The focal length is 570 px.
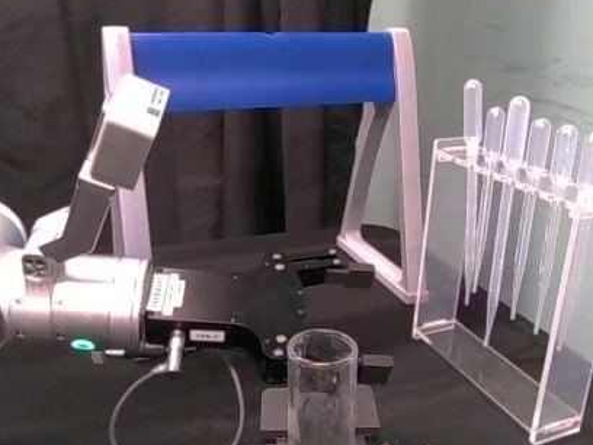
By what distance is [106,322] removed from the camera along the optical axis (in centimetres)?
33.2

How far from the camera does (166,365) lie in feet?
1.082

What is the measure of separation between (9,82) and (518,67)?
3.072 ft

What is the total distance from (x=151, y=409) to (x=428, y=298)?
27.1cm

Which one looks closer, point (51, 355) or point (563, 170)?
point (563, 170)

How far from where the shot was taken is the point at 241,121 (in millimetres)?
997

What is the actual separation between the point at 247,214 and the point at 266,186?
0.062 meters

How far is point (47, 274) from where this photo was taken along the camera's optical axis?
0.327 meters

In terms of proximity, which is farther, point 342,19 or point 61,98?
point 61,98

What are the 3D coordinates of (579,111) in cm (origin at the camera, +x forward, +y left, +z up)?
(83.8, -41.3, 16.3)

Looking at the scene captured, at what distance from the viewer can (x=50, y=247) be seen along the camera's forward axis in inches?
12.36

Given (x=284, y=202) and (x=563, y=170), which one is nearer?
(x=563, y=170)

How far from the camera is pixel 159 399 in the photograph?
459 mm

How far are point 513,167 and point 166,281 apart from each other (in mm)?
269

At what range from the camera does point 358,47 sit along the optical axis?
561mm

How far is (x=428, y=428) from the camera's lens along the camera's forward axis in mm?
438

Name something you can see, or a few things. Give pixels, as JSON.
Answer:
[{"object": "tube", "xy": [323, 407]}]

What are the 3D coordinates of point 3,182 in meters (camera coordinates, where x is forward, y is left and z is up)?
(1.154, 0.602, 0.082)
